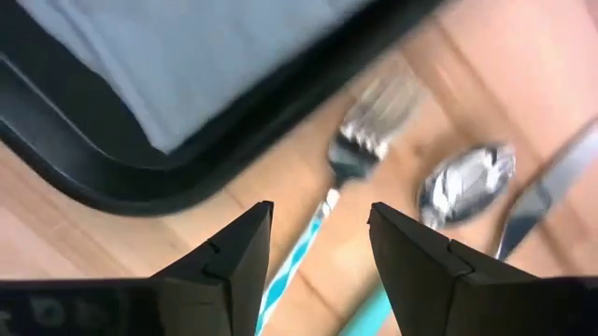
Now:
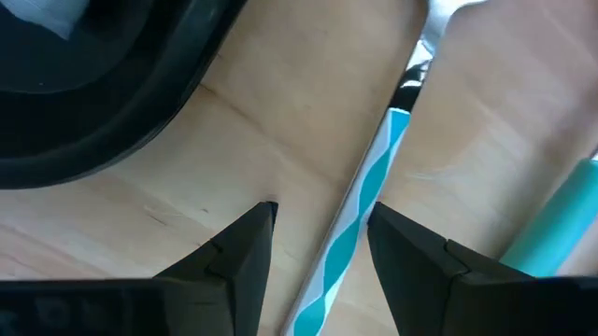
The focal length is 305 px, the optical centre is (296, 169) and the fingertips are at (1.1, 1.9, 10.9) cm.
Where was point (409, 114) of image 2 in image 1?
[320, 223]
